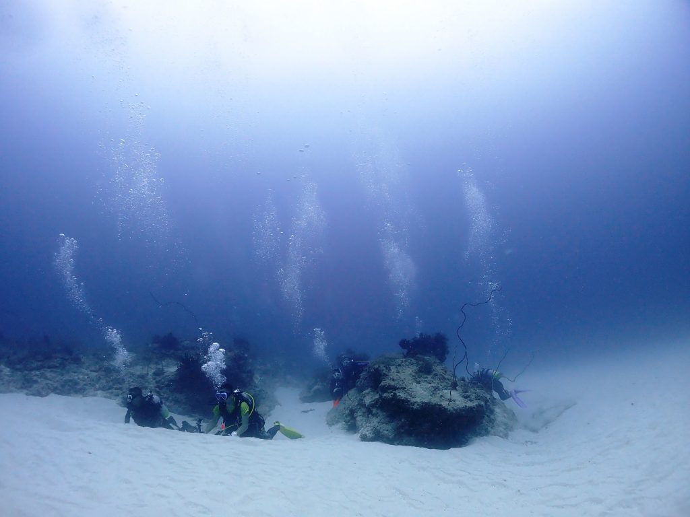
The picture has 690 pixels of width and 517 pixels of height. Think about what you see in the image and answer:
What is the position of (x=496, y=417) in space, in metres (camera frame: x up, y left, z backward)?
(-3.61, -3.45, -7.79)

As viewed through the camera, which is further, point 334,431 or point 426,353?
point 426,353

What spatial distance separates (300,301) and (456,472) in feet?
153

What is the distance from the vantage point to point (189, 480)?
4.44m

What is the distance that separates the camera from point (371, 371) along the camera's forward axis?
8320 mm

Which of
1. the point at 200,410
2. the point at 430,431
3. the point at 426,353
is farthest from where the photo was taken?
the point at 426,353

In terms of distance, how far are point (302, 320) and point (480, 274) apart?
3899 centimetres

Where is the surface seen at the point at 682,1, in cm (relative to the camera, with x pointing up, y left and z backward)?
(1597, -2095, -2128)

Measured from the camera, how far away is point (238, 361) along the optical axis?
12234mm

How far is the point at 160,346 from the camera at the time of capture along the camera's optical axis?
1492 cm

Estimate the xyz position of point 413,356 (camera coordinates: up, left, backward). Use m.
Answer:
(-2.68, -1.87, -9.35)

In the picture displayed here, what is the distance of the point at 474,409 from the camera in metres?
6.54

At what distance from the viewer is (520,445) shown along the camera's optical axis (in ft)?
22.6

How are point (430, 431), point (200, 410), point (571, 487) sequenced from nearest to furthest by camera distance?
point (571, 487) → point (430, 431) → point (200, 410)

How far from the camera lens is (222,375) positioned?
1135cm

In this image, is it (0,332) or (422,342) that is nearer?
(422,342)

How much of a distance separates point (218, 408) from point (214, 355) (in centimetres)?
472

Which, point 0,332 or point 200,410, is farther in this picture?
point 0,332

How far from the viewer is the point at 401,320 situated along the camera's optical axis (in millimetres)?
51469

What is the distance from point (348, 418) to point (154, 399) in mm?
4473

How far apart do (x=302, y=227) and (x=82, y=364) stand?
18.7 metres

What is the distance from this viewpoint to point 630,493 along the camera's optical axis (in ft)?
13.3

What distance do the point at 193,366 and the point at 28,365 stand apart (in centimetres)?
631
